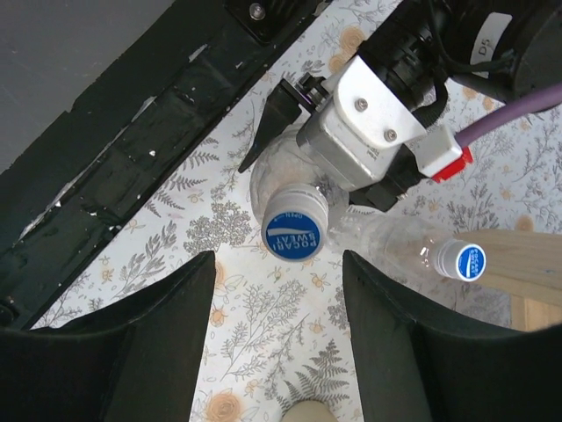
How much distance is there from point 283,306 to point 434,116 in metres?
0.313

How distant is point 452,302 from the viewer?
1.714 ft

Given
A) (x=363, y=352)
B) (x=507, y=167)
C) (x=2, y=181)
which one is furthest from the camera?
(x=507, y=167)

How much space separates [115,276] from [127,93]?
0.205 metres

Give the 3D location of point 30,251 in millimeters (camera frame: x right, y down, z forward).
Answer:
(-267, 39, 363)

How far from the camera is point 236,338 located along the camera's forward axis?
428mm

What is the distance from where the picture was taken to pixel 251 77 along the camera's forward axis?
1.394 feet

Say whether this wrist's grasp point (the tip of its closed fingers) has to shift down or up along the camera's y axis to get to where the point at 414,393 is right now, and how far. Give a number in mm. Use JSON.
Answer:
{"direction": "down", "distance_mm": 16}

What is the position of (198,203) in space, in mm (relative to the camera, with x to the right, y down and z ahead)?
(-98, -13, 409)

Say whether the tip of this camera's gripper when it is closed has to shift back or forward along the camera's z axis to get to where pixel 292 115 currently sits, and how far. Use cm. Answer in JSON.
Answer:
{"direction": "forward", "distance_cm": 7.3}

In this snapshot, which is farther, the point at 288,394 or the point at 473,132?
the point at 288,394

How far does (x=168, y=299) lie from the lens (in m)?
0.091

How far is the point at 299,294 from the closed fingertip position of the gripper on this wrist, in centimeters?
31.4

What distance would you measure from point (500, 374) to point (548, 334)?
0.011 m

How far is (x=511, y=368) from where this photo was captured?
0.044m

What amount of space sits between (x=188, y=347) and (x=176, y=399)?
0.58 inches

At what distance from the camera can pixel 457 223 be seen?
51.9 cm

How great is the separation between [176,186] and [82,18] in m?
0.205

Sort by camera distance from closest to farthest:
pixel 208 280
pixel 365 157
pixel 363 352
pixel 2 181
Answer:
1. pixel 363 352
2. pixel 208 280
3. pixel 365 157
4. pixel 2 181

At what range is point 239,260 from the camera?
0.425 m

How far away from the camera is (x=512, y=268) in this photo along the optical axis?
1.016 ft

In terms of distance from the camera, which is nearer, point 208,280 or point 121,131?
point 208,280

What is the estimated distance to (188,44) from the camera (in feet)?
1.313

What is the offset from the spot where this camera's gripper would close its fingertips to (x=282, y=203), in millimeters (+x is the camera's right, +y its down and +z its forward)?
(2, -24, 7)

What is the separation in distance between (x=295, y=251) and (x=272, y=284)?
11.47 inches

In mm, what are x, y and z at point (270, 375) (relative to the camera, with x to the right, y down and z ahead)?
(-15, 207, 442)

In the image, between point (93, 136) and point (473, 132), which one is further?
point (93, 136)
